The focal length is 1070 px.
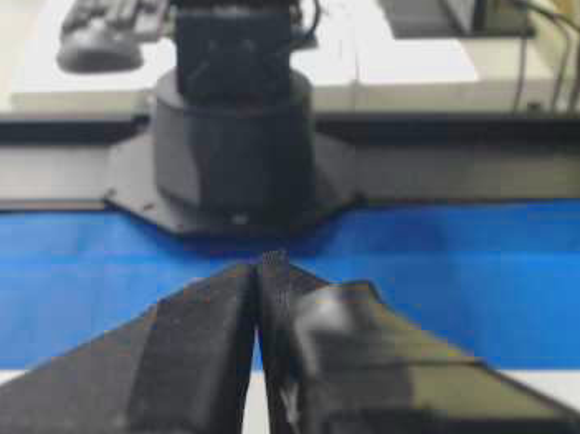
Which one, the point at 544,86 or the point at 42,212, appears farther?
the point at 544,86

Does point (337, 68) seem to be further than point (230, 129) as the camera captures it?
Yes

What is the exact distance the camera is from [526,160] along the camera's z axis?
851 millimetres

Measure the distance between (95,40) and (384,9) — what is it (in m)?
0.443

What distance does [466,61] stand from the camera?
1312 mm

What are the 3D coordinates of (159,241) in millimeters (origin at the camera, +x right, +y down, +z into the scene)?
(-89, 17, 727)

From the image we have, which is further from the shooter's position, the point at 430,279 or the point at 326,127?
the point at 326,127

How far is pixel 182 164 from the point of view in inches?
28.94

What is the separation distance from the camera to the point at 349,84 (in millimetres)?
1236

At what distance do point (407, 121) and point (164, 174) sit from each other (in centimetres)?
22.6

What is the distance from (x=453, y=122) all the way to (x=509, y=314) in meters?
0.263

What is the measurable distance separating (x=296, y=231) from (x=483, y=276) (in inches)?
5.01

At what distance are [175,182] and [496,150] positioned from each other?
0.889 ft

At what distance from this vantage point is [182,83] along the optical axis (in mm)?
701

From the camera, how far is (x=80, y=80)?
1.184 metres

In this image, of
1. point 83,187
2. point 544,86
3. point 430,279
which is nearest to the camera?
point 430,279

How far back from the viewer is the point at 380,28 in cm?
141.2

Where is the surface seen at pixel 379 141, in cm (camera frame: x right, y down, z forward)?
(7.2, -6.1, 87.7)

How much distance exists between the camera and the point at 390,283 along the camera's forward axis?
68.5 cm

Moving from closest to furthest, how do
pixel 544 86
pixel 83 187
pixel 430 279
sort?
pixel 430 279 < pixel 83 187 < pixel 544 86

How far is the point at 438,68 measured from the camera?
50.72 inches

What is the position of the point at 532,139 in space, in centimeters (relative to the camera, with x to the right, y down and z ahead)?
(19.7, -6.3, 88.8)

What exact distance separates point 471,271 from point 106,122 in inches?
13.22
